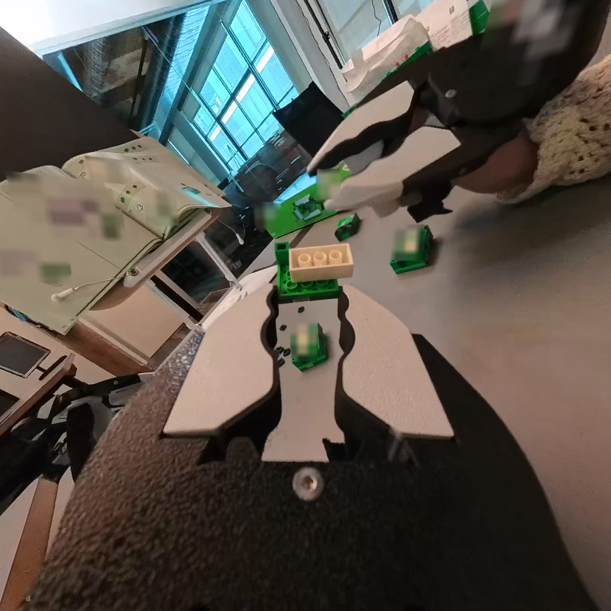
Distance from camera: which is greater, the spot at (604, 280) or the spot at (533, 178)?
the spot at (533, 178)

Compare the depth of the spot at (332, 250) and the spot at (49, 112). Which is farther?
the spot at (49, 112)

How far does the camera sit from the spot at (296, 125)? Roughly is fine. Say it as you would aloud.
one hundred forty centimetres

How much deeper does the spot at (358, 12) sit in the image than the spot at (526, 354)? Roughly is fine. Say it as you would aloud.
two hundred ninety-eight centimetres

